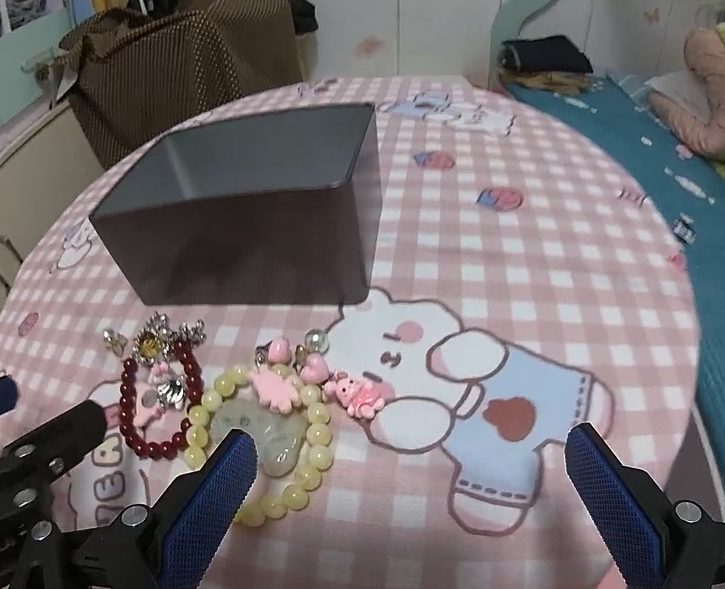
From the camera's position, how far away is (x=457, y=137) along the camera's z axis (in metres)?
0.308

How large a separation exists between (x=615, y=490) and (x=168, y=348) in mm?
197

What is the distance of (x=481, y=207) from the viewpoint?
0.236 metres

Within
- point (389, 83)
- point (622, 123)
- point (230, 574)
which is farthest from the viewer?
point (622, 123)

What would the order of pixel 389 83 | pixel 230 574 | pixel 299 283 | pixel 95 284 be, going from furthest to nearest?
1. pixel 389 83
2. pixel 95 284
3. pixel 299 283
4. pixel 230 574

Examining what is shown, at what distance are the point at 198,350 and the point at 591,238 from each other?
23.6 centimetres

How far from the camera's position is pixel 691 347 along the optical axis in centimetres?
14.7

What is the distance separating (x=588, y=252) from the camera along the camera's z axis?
20.0 centimetres

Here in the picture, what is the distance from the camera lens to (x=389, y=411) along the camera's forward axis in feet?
0.498

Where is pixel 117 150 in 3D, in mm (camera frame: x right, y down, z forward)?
(-706, -420, 890)

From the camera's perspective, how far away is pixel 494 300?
0.184 meters

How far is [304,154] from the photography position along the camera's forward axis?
0.232 meters

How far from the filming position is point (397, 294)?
194 millimetres

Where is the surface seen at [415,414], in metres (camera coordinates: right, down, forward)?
(0.021, 0.048, 0.149)

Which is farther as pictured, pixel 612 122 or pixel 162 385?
pixel 612 122

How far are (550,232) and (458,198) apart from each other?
64 mm

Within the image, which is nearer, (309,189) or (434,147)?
(309,189)

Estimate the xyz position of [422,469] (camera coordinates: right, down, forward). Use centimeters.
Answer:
(2.2, 6.6, 13.4)

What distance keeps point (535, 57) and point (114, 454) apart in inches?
59.69

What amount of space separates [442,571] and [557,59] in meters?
1.526

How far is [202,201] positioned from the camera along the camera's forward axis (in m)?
0.151

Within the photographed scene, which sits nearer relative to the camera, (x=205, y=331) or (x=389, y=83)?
(x=205, y=331)

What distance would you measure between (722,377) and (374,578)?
61.4cm
